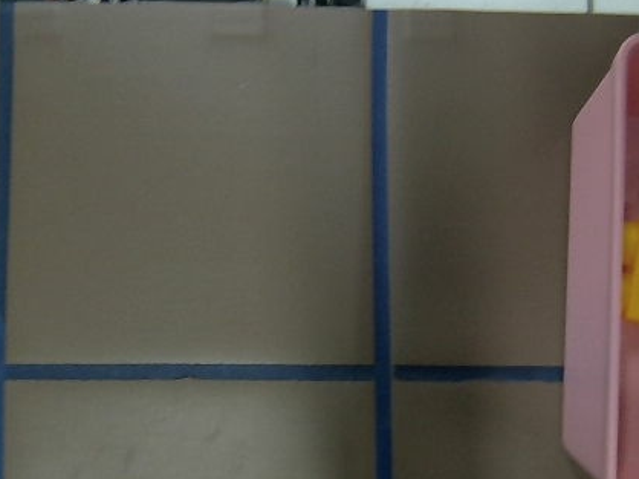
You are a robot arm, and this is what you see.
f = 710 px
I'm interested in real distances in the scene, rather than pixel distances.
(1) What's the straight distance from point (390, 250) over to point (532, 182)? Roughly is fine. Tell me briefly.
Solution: 10 cm
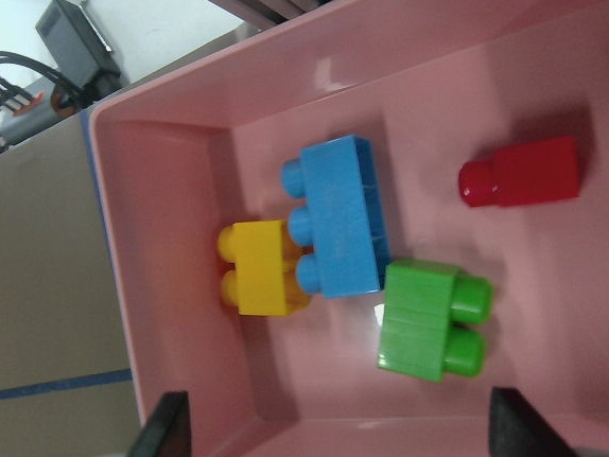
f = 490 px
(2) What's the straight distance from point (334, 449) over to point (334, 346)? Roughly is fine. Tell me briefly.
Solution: 7 cm
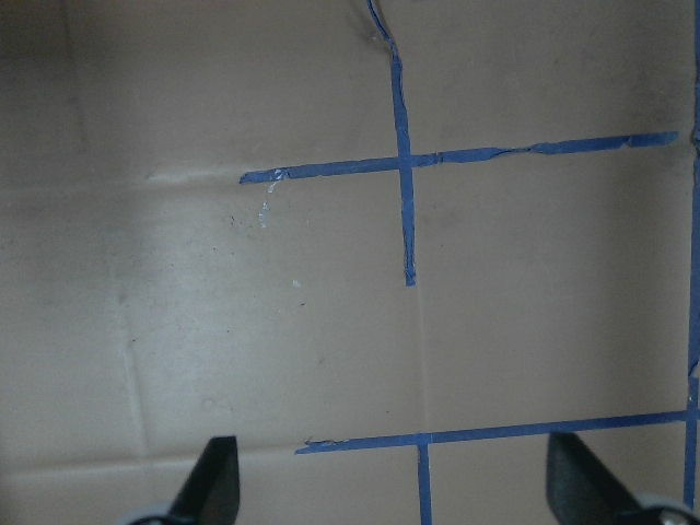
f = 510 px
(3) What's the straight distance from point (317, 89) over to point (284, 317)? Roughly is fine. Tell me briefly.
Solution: 19 cm
